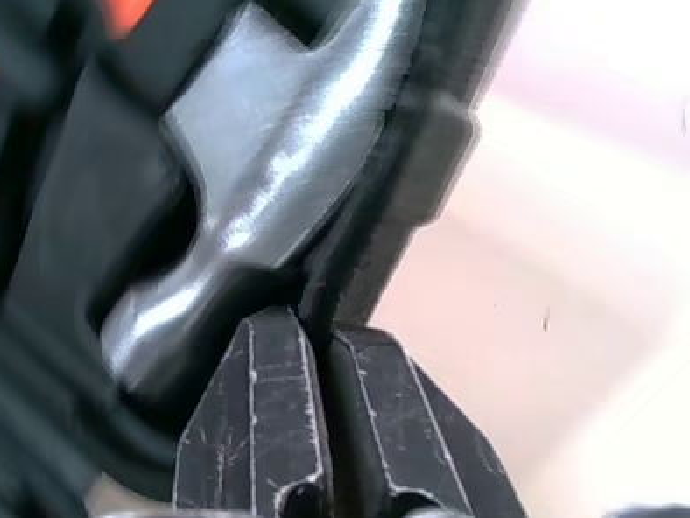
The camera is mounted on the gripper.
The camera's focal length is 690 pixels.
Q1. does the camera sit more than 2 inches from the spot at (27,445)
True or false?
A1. True

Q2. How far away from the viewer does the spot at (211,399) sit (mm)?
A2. 77 millimeters

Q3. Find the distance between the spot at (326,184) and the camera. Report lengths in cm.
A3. 9.7 centimeters

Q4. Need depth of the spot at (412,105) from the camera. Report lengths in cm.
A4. 9.4 centimeters

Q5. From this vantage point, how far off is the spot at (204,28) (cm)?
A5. 10.9 centimeters

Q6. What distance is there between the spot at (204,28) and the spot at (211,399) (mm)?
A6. 61 millimeters

